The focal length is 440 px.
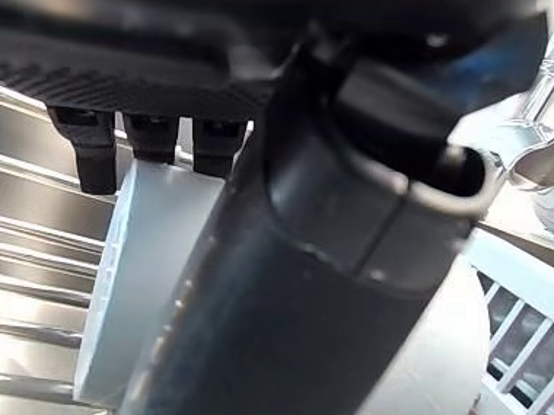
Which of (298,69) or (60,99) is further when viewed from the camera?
(60,99)

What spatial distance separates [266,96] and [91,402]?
0.10 metres

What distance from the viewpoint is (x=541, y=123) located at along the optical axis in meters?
0.40

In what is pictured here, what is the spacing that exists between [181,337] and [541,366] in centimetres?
24.4

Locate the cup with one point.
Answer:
[131, 294]

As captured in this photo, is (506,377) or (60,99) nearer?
(60,99)

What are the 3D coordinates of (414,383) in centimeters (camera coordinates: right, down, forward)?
(4.0, 5.2, 13.3)

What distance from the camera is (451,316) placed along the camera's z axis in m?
0.14

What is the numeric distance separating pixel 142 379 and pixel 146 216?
51 millimetres

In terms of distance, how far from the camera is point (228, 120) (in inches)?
3.65

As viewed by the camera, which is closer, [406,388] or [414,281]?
[414,281]

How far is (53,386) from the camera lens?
0.14 meters

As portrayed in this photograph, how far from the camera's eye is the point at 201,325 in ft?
0.20

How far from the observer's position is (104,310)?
0.11 metres

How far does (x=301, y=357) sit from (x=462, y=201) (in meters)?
0.03

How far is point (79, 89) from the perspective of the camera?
7.1 centimetres

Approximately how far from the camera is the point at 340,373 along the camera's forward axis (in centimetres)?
5.9

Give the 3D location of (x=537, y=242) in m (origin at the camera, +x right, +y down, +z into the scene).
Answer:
(0.269, 0.038, 0.493)
